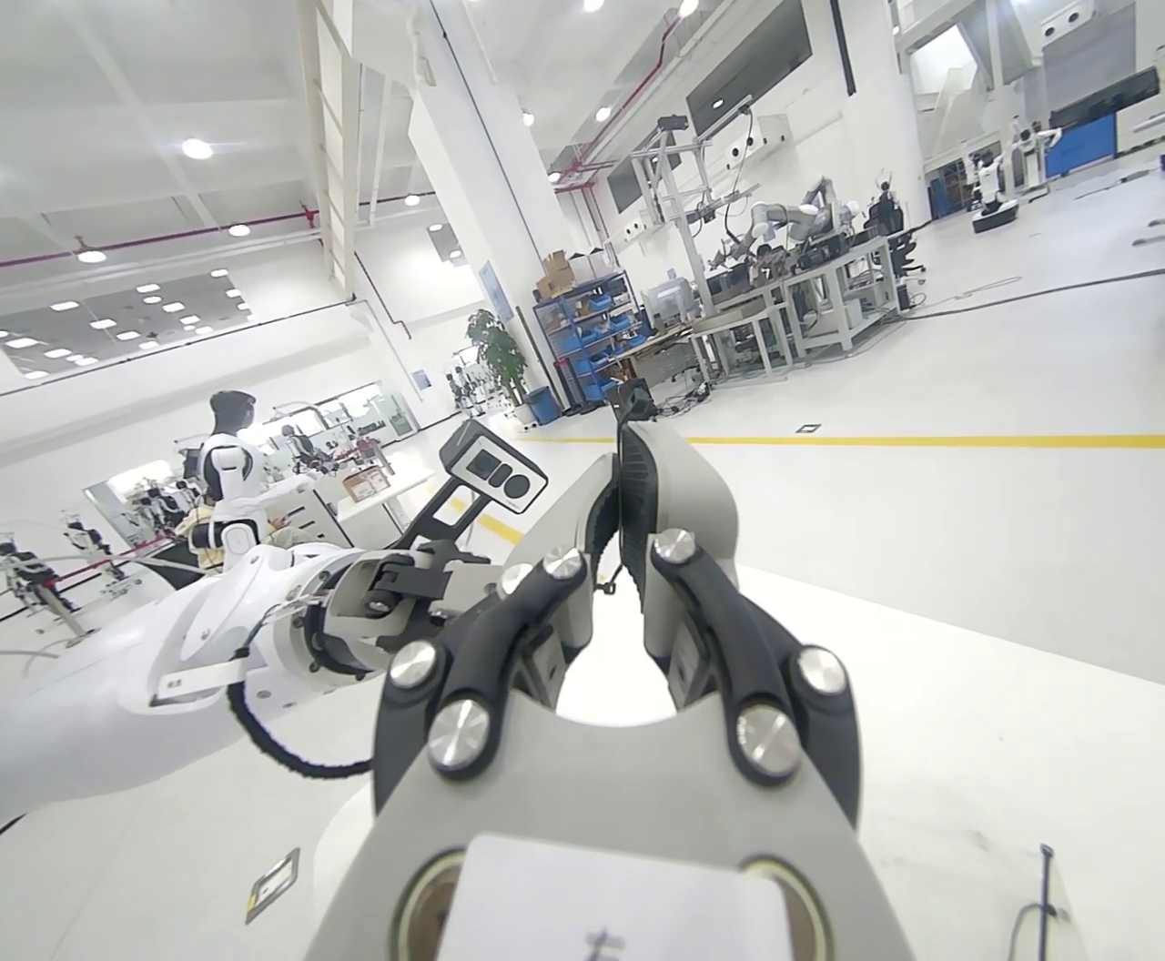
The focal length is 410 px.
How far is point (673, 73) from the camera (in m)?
6.406
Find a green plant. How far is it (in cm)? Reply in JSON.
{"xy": [499, 351], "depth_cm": 555.9}
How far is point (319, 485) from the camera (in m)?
2.783
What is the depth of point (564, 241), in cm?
533.2
